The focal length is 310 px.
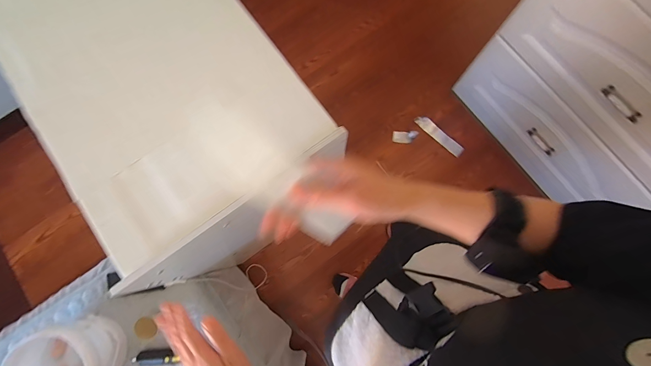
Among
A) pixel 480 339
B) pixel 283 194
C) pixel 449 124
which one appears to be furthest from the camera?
pixel 449 124

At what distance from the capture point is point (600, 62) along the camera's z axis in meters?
0.81

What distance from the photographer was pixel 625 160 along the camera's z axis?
3.030 ft

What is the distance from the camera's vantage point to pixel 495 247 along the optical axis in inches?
12.10

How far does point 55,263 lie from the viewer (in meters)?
1.25

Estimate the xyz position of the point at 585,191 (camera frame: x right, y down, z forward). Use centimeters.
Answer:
(93.9, 3.1, 111.7)

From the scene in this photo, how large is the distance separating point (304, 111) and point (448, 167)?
92.7 cm

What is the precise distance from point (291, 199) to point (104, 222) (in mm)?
504

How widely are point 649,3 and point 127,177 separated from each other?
3.763 feet

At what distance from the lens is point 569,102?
95.2 centimetres

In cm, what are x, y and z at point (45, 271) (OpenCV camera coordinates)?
(-112.1, 35.5, 123.9)

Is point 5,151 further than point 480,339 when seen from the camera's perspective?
Yes

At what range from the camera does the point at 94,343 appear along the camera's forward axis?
70.2cm

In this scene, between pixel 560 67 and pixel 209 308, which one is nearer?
pixel 209 308

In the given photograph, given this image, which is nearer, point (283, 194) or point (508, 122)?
point (283, 194)

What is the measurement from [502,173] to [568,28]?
644mm

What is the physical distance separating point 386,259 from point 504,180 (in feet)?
3.10

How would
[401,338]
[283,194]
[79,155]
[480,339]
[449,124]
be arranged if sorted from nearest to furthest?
[283,194] → [480,339] → [401,338] → [79,155] → [449,124]

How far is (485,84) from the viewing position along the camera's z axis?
3.928 ft

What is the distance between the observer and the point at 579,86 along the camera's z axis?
89.2cm

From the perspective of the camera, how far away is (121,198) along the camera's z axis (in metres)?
0.60

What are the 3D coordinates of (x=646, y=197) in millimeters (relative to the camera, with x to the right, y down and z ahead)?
(972, 44, 936)

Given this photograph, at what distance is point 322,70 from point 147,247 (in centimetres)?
112.7
